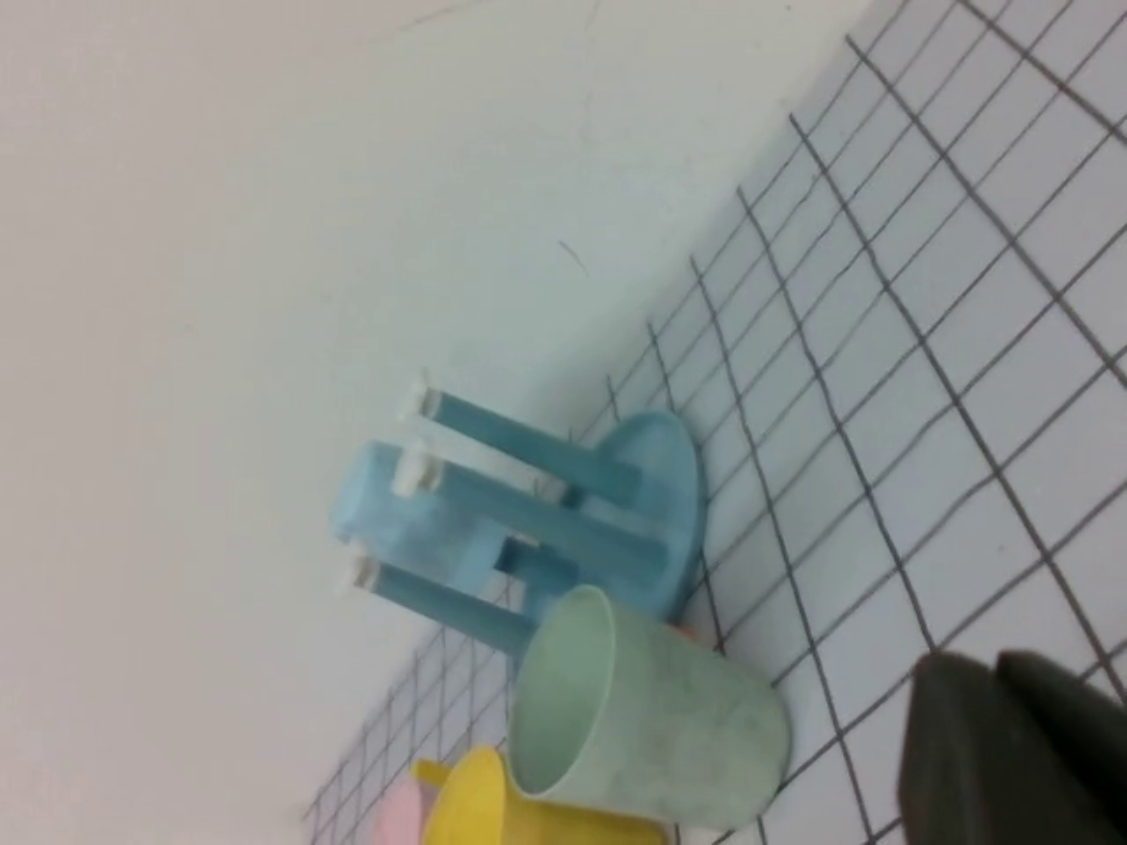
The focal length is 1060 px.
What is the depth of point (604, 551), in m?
0.465
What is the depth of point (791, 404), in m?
0.456
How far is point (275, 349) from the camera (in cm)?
61.7
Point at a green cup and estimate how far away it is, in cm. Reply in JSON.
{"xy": [641, 712], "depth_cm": 33.8}
